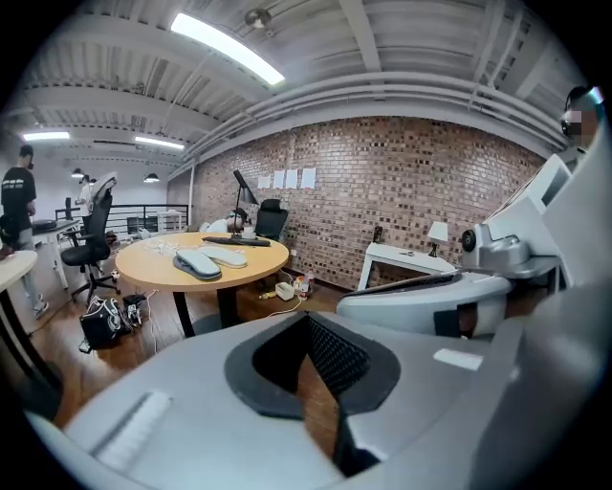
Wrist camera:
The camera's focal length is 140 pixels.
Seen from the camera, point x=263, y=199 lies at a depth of 2.46 metres.
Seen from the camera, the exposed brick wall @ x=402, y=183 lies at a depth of 1.40 metres.
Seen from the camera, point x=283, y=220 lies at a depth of 1.82 metres.
